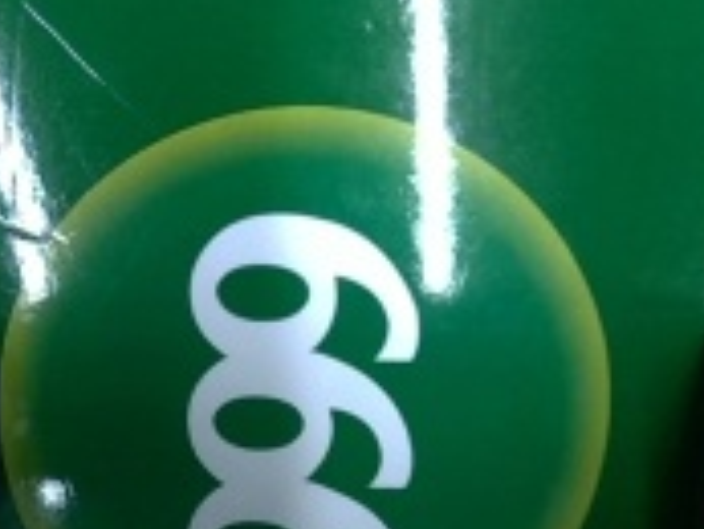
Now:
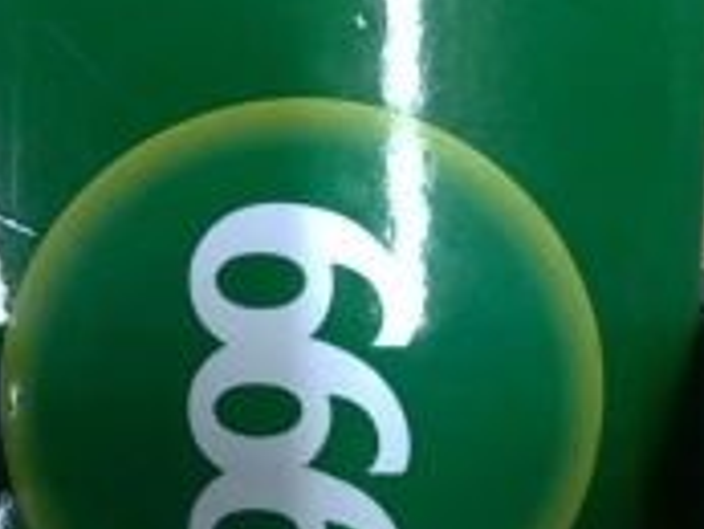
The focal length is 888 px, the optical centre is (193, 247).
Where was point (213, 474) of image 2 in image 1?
moved
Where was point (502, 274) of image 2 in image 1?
moved
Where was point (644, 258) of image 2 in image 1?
moved
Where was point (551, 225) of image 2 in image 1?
moved
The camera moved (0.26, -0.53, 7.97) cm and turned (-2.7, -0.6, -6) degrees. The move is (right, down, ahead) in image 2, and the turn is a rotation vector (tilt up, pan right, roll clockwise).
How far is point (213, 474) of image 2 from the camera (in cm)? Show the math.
Match in image 1: it moved, so can't triangulate
Depth by eye ≈ 8.0 cm
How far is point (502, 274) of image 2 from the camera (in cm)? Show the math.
Match in image 1: it moved, so can't triangulate
Depth by eye ≈ 7.7 cm
